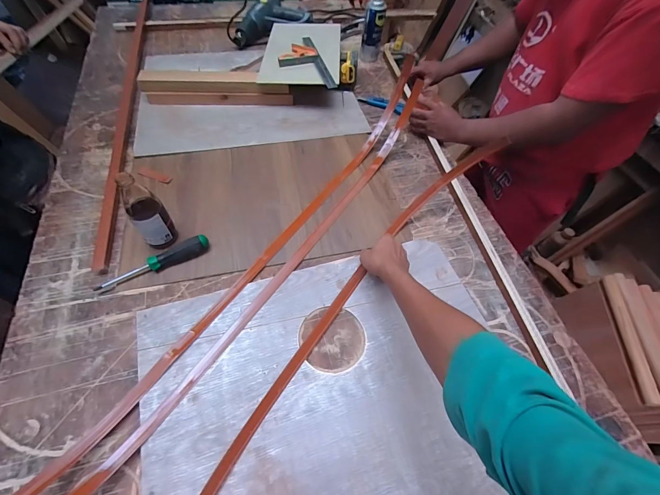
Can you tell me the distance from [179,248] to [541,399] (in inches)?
23.28

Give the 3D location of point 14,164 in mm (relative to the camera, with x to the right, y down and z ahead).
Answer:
(-713, -187, 715)

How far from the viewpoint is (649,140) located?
1119 mm

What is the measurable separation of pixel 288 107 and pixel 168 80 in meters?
0.330

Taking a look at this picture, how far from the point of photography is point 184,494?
0.433m

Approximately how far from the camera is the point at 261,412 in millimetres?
488

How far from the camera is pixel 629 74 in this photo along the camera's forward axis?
0.560m

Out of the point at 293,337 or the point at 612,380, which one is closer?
the point at 293,337

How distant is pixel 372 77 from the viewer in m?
1.035

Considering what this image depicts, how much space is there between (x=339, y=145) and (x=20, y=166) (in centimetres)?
75.0

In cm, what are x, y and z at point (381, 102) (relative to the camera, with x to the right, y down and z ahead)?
(15.3, -43.5, 94.9)

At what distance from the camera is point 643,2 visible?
520 mm

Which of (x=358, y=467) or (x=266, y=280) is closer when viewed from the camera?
(x=358, y=467)

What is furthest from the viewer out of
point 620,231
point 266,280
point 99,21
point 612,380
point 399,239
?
point 620,231

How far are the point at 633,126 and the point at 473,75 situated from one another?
171.6 centimetres

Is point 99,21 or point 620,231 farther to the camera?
point 620,231

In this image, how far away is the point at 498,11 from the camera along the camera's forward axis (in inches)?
63.49

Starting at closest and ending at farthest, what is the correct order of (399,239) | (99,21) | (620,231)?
(399,239) < (99,21) < (620,231)

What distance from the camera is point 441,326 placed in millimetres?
373

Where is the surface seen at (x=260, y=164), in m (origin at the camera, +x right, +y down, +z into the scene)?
(-0.171, -0.204, 0.775)

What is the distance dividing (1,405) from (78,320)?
5.69 inches

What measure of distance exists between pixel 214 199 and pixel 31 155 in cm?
48.0

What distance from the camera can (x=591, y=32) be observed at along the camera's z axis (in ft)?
2.032
